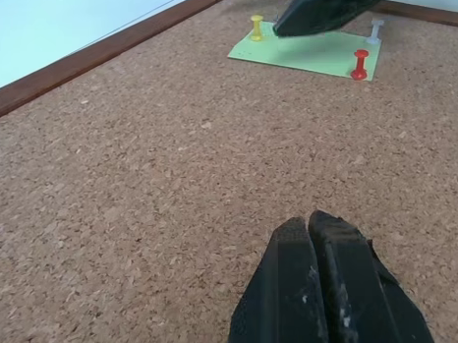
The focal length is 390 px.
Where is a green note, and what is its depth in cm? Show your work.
Pixel: (327, 53)
Opposite edges: (241, 40), (376, 59)
Apparent span = sqrt((376 - 241)**2 + (59 - 40)**2) = 136 px
Real span ~ 7.3 cm
Distance = focal length * real span / apparent span = 390 * 7.3 / 136 = 20.9 cm
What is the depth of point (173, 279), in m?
0.103
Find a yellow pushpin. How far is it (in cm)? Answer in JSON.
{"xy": [257, 35], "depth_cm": 21.0}
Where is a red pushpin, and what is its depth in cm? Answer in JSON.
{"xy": [358, 75], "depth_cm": 18.0}
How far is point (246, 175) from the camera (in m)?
0.132
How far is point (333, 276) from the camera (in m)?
0.070
